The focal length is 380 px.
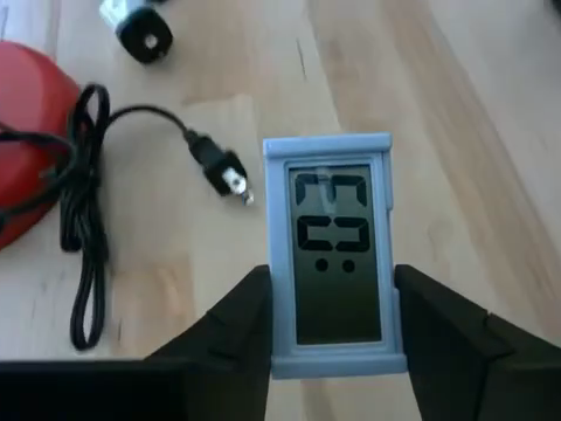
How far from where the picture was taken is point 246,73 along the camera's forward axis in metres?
0.234

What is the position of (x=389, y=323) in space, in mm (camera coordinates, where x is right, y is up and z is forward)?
(27, -28, 91)

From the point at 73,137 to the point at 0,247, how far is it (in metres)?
0.073

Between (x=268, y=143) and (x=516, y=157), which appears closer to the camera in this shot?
(x=268, y=143)

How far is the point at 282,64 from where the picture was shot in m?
0.231

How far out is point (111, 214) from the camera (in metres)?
0.211

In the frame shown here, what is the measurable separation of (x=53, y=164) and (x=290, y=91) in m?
0.135

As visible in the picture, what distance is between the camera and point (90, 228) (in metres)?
0.189

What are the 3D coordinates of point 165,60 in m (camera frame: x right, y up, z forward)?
(-0.074, 0.097, 0.251)

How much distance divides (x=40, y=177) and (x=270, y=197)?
0.164 m

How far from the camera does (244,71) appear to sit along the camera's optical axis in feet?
0.768

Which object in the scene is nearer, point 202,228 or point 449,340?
point 449,340

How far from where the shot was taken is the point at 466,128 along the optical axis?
0.627ft

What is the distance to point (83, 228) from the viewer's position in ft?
0.618

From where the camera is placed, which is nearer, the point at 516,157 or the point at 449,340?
the point at 449,340

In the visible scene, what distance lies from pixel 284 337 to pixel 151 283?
4.62 inches

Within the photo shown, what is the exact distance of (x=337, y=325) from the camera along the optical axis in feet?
0.306
